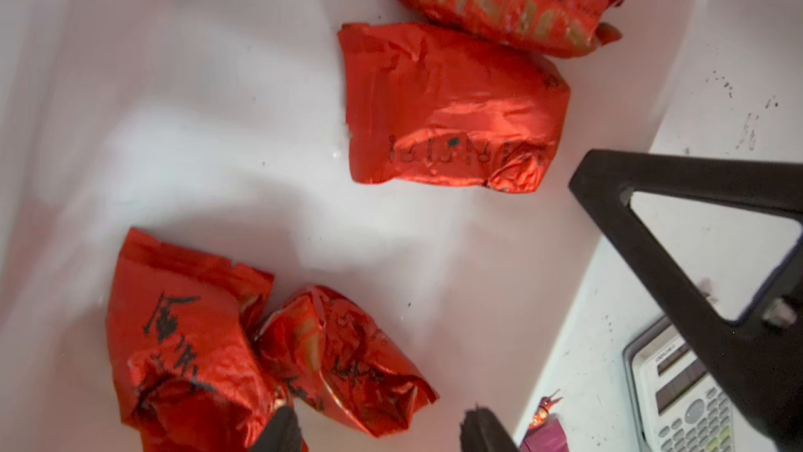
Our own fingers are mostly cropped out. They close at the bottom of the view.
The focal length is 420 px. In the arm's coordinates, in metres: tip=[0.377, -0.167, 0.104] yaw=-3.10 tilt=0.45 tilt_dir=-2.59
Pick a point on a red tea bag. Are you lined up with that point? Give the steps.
Red tea bag: pixel (322, 345)
Going straight down, the gripper lands at: (309, 299)
Gap right in the image: about 0.002 m
Gap up in the image: about -0.011 m
Image right, in the arm's axes = (cos(yaw), sin(yaw)) = (cos(-3.10), sin(-3.10)) = (-0.999, -0.042)
Image up, in the arm's axes = (-sin(yaw), cos(yaw)) = (0.042, -0.999)
Move = gap right * image right + gap up * image up = 0.002 * (-0.999, -0.042) + (-0.011) * (0.042, -0.999) = (-0.002, 0.011) m
New position = tip + move = (0.377, -0.167) + (-0.002, 0.011) = (0.375, -0.156) m
Distance to move = sqrt((-0.002)^2 + 0.011^2) = 0.011 m
Lined up (within 0.02 m)? 0.011 < 0.02, so yes
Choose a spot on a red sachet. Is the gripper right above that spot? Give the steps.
Red sachet: pixel (455, 104)
Going straight down, the gripper lands at: (309, 299)
Gap right in the image: about 0.051 m
Gap up in the image: about 0.065 m
Image right, in the arm's axes = (cos(yaw), sin(yaw)) = (cos(-3.10), sin(-3.10)) = (-0.999, -0.042)
Image up, in the arm's axes = (-sin(yaw), cos(yaw)) = (0.042, -0.999)
Move = gap right * image right + gap up * image up = 0.051 * (-0.999, -0.042) + 0.065 * (0.042, -0.999) = (-0.048, -0.067) m
New position = tip + move = (0.377, -0.167) + (-0.048, -0.067) = (0.329, -0.234) m
Distance to move = sqrt((-0.048)^2 + (-0.067)^2) = 0.082 m
Lined up (within 0.02 m)? 0.082 >= 0.02, so no
